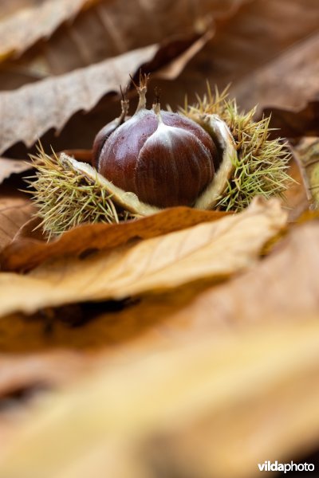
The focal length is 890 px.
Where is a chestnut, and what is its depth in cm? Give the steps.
Location: (155, 154)
Edge pixels: (98, 134), (213, 177)
Apparent span = sqrt((213 - 98)**2 + (177 - 134)**2) = 123 px
Actual span ~ 3.0 cm
Depth = focal length * actual span / apparent span = 890 * 3.0 / 123 = 21.7 cm
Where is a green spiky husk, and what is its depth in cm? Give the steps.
Location: (98, 205)
Edge pixels: (36, 202), (285, 145)
Apparent span = sqrt((285 - 36)**2 + (202 - 145)**2) = 255 px
Actual span ~ 6.6 cm
Depth = focal length * actual span / apparent span = 890 * 6.6 / 255 = 23.0 cm
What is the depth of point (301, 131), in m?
0.284
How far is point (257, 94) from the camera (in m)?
0.326
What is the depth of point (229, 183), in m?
0.228
